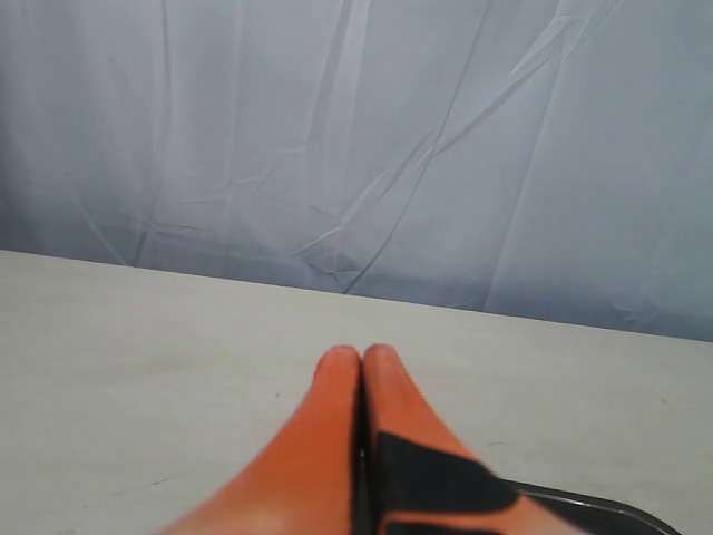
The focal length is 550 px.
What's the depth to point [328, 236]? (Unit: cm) 73.2 centimetres.
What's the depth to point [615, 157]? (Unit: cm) 74.0 centimetres.
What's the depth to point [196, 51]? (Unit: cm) 62.3 centimetres.
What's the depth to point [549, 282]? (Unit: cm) 80.1 centimetres.
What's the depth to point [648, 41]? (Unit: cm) 68.8 centimetres.
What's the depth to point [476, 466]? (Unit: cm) 7.4 centimetres.
